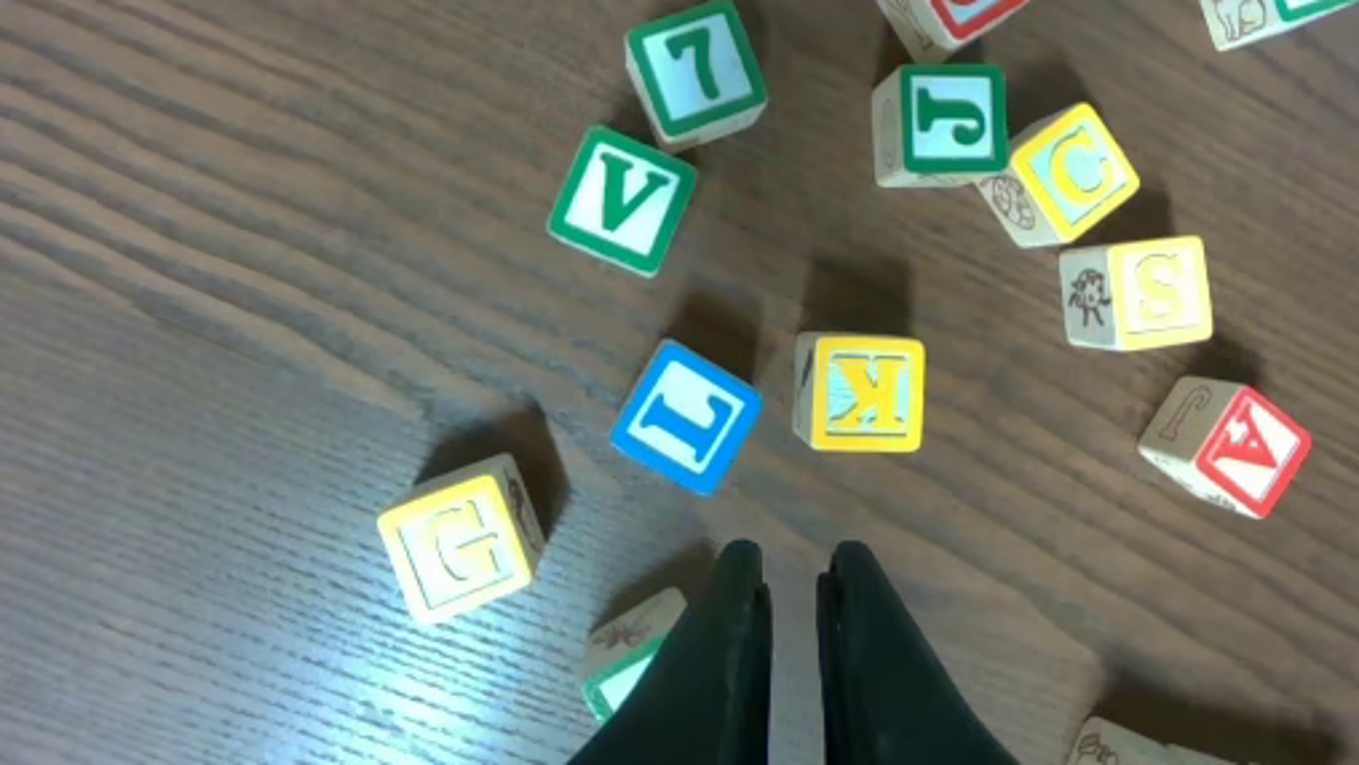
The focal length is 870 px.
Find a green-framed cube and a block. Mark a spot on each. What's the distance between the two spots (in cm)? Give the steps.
Green-framed cube: at (694, 70), depth ≈ 22.4 cm
Block: at (464, 533), depth ≈ 21.3 cm
Difference across the image ≈ 12.9 cm
Depth difference = 22.4 − 21.3 = 1.1 cm
Straight-line distance = √(difference across the image² + depth difference²) = √(12.9² + 1.1²) = 12.9 cm
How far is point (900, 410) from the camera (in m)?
0.23
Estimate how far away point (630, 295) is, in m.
0.25
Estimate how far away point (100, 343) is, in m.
0.23
